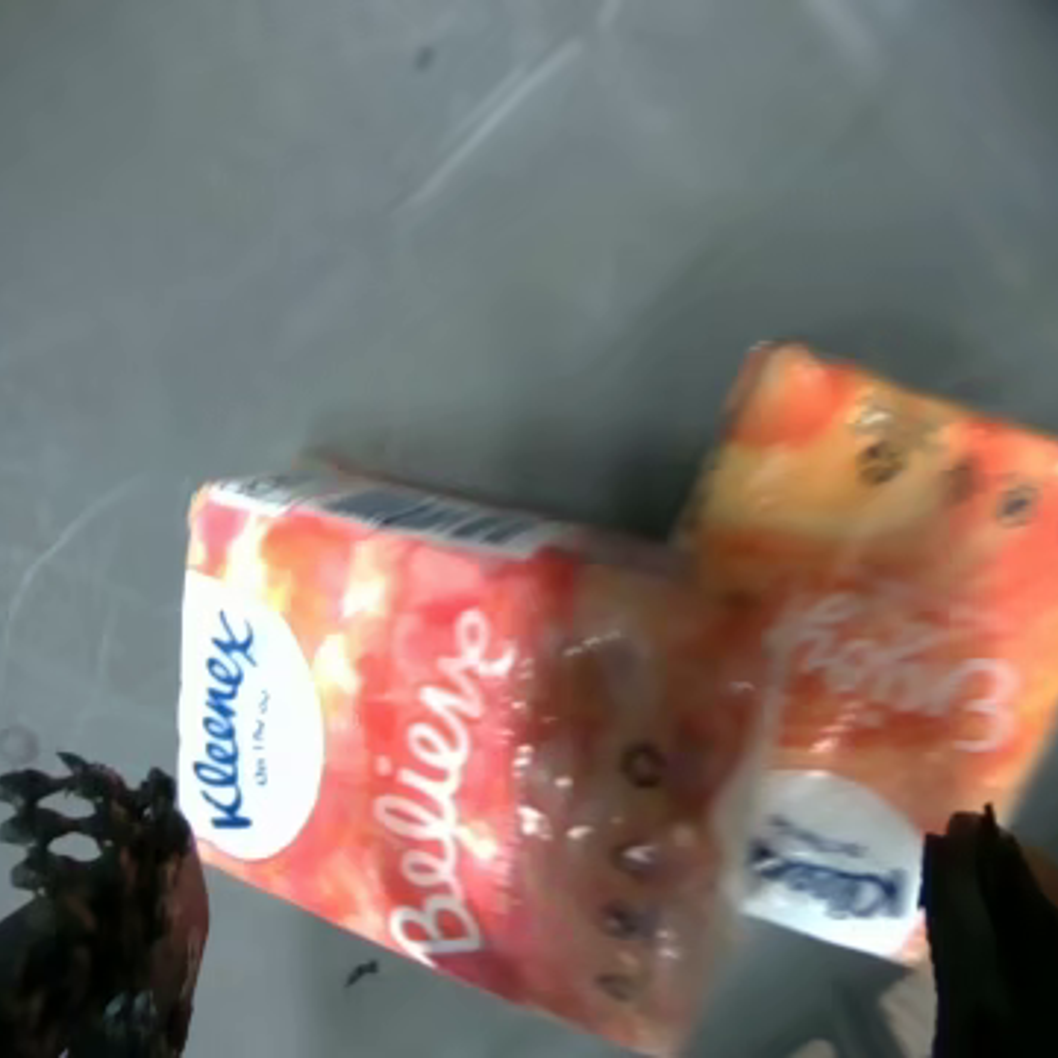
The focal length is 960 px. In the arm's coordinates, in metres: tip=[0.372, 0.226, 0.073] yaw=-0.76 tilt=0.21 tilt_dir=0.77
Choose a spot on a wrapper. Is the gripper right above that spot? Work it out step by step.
Wrapper: pixel (930, 539)
Going straight down, the gripper lands at: (566, 847)
Offset right in the image ≈ 0.042 m
Offset up in the image ≈ 0.028 m
Image right, in the arm's axes = (cos(yaw), sin(yaw)) = (cos(-0.76), sin(-0.76)) = (0.725, -0.689)
Image up, in the arm's axes = (-sin(yaw), cos(yaw)) = (0.689, 0.725)
Move = offset right × image right + offset up × image up = 0.042 × (0.725, -0.689) + 0.028 × (0.689, 0.725) = (0.050, -0.009) m
Target = tip + move = (0.372, 0.226) + (0.050, -0.009) = (0.422, 0.217) m
Length of the move = √(0.050² + (-0.009)²) = 0.051 m
Lined up (within 0.02 m)? 0.051 ≥ 0.02, so no
